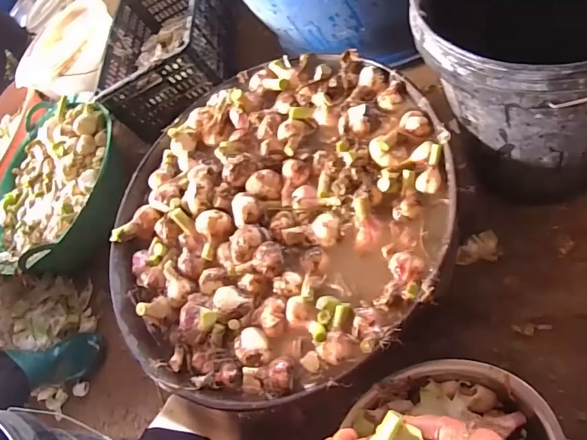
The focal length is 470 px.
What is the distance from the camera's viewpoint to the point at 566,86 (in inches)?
16.20

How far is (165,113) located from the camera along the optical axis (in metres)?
1.173

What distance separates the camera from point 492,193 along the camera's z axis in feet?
2.528

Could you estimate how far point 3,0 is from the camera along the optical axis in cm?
239.0

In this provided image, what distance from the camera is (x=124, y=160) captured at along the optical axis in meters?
1.258

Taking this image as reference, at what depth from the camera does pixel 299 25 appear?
0.879 metres

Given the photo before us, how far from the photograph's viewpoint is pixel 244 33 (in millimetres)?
1287

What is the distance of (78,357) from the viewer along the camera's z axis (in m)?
1.025

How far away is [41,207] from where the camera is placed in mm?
1215
